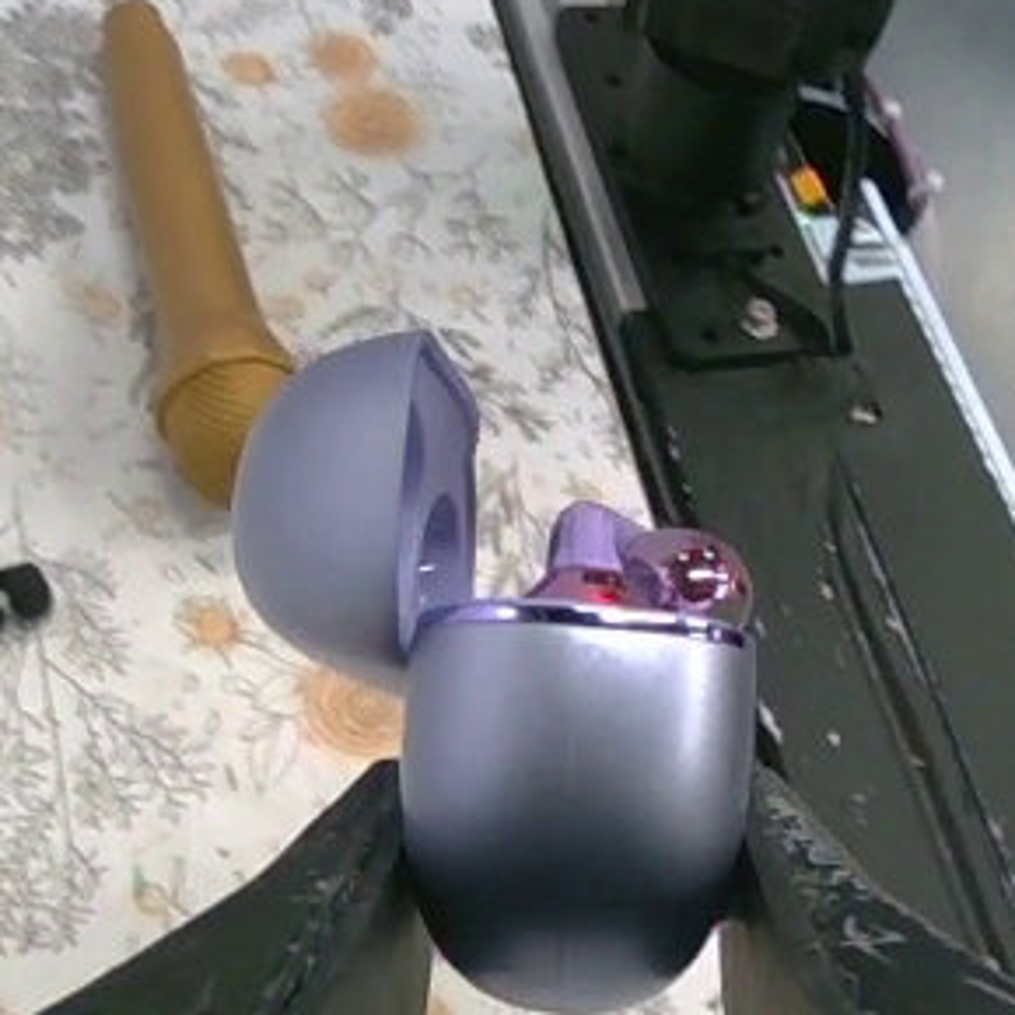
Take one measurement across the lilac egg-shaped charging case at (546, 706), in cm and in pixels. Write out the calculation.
True span: about 5.3 cm
Edge pixels: (351, 349), (686, 963)
Span in pixels = sqrt((686 - 351)^2 + (963 - 349)^2) = 699 px
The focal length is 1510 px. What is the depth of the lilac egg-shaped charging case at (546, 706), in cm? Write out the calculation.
Distance = focal length * true span / span in pixels = 1510 * 5.3 / 699 = 11.4 cm
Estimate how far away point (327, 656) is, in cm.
11.6
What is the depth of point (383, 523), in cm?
10.9
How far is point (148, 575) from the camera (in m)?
0.474
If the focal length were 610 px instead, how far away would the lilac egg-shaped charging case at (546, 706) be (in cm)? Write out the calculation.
Distance = focal length * true span / span in pixels = 610 * 5.3 / 699 = 4.6 cm
